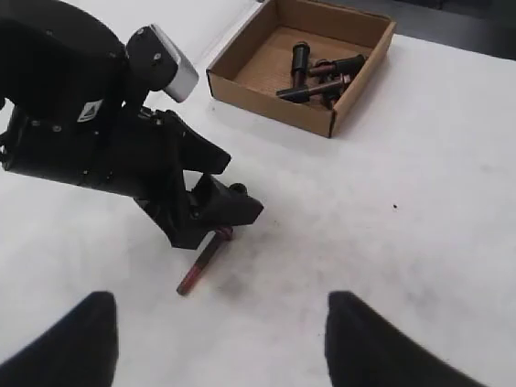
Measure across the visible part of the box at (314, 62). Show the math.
Physical size ≈ 15.6 cm
Edges: (235, 36), (367, 80)
Size in the image = √((367 - 235)² + (80 - 36)²) = 139 px
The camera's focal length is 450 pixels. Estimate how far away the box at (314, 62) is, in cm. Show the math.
Depth = focal length × physical size / size in the image = 450 × 15.6 / 139 = 50.5 cm
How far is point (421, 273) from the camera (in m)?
0.367
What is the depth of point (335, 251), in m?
0.388
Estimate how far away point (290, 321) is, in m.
0.357
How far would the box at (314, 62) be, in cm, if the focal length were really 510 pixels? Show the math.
Depth = focal length × physical size / size in the image = 510 × 15.6 / 139 = 57.2 cm
